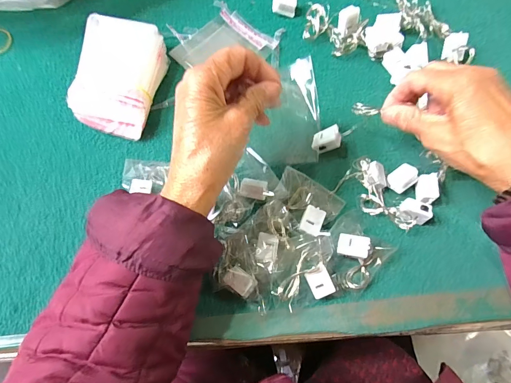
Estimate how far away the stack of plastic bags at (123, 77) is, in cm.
35.3
